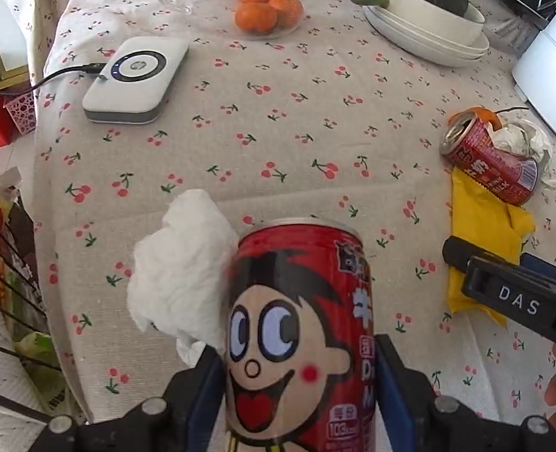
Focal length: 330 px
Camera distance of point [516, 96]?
around 387 mm
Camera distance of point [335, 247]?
around 102 mm
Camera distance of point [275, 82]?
around 248 mm
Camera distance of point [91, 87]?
around 192 mm
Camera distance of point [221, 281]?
around 118 mm
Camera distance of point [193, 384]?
around 82 mm
